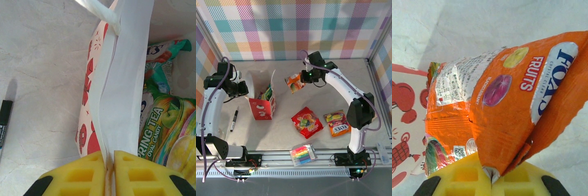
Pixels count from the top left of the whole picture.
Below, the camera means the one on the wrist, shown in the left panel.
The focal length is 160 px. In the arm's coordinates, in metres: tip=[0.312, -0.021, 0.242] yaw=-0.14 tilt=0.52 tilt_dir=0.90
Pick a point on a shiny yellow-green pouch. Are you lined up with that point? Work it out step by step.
Shiny yellow-green pouch: at (193, 139)
Where the gripper would land: (77, 115)
Offset right in the image ≈ 0.092 m
Offset up in the image ≈ -0.005 m
Image right, in the arm's axes = (cos(yaw), sin(yaw)) = (cos(-0.14), sin(-0.14)) = (0.990, -0.140)
Image up, in the arm's axes = (-sin(yaw), cos(yaw)) = (0.140, 0.990)
Move = offset right · image right + offset up · image up = 0.092 · (0.990, -0.140) + (-0.005) · (0.140, 0.990) = (0.090, -0.018) m
Goal = tip + move = (0.312, -0.021) + (0.090, -0.018) = (0.402, -0.039) m
Length of the move = √(0.090² + (-0.018)²) = 0.092 m
Lined up (within 0.02 m)? 0.092 ≥ 0.02, so no
